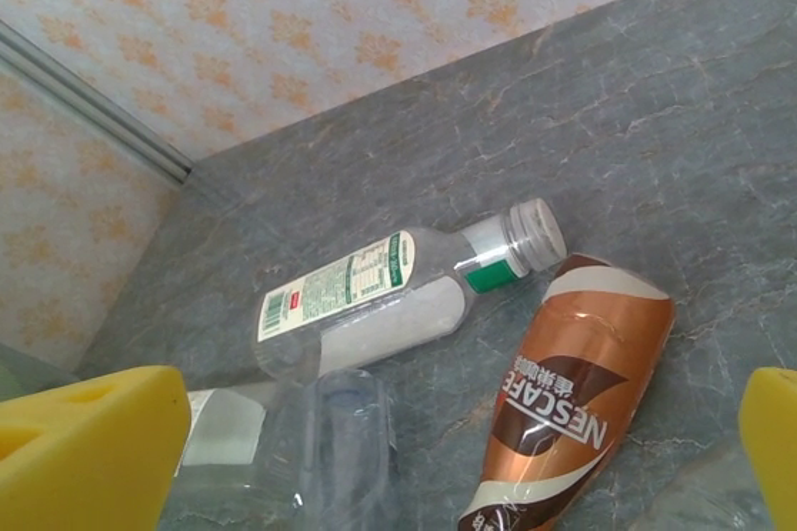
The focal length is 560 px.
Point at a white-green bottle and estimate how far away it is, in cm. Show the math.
Position in the image: (404, 289)
Opposite edges: (254, 347), (559, 230)
Span in the image = √((559 - 254)² + (347 - 230)²) = 327 px
True span ≈ 20.3 cm
Depth = focal length · true span / span in the image = 560 · 20.3 / 327 = 34.8 cm
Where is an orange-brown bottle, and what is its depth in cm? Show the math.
Position in the image: (579, 374)
Opposite edges: (503, 383), (621, 437)
Span in the image = √((621 - 503)² + (437 - 383)²) = 130 px
True span ≈ 5.5 cm
Depth = focal length · true span / span in the image = 560 · 5.5 / 130 = 23.7 cm
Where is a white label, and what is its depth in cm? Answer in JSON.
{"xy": [376, 270], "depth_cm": 33.1}
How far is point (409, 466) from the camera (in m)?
0.316
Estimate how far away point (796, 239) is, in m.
0.273
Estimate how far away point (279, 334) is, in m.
0.343
